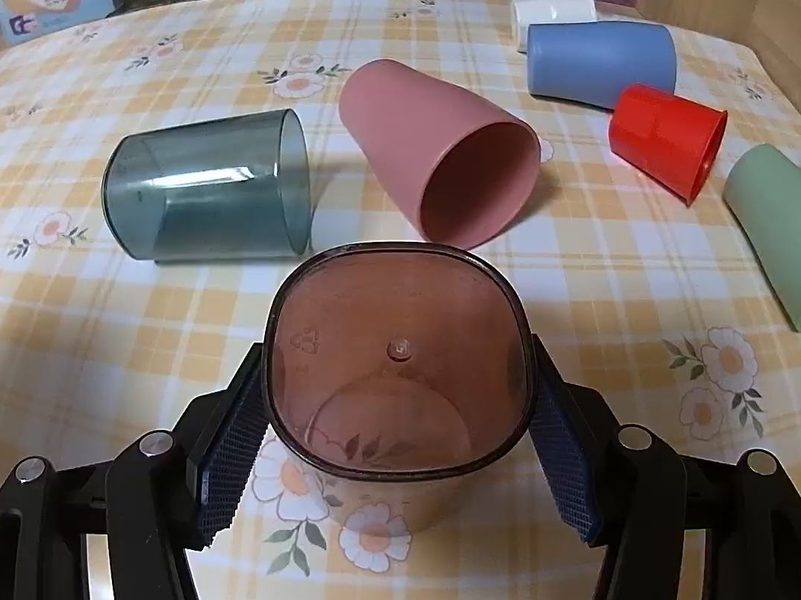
Is the pink cup @ (451,136)'s pixel column index in the image higher than the red cup @ (670,136)'s?
no
In a frame centered on the pink cup @ (451,136) with image x pointing right, is the x coordinate of the red cup @ (670,136) positive or negative?
positive
